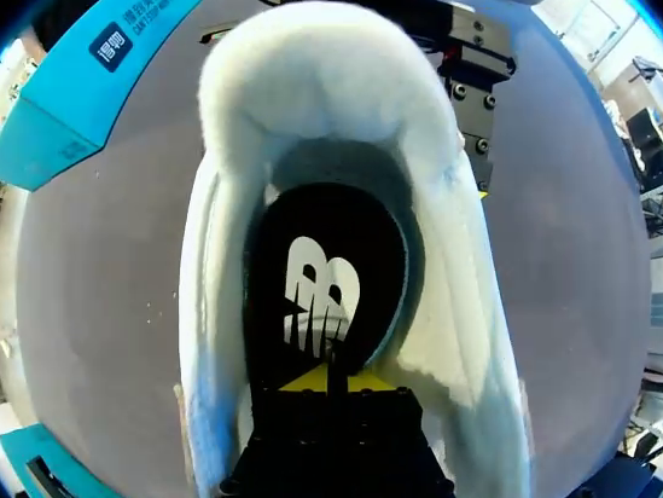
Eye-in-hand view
Can you tell how much farther the camera is from the spot at pixel (123, 337) than from the spot at pixel (458, 71)?
Answer: Depth difference is 65 millimetres.
Tell me how far into the scene the spot at pixel (541, 186) sits, measured from the camera.
Answer: About 140 millimetres from the camera.
Is the spot at pixel (211, 243) less than 80 millimetres out from the lens? Write 1 for yes and 0 for no.
Answer: 1
I need to know: is the spot at pixel (531, 151) over 60 millimetres from the camera? Write 1 for yes and 0 for no.
Answer: 1
Report the depth value at the spot at pixel (510, 242).
Answer: About 135 millimetres from the camera.
If you stretched a string from the spot at pixel (123, 337) straight to the spot at pixel (511, 162), how long would it be?
Answer: Roughly 319 millimetres in a straight line.
Could you check if the spot at pixel (511, 162) is closer to the camera than 70 millimetres? Write 1 for yes and 0 for no.
Answer: 0
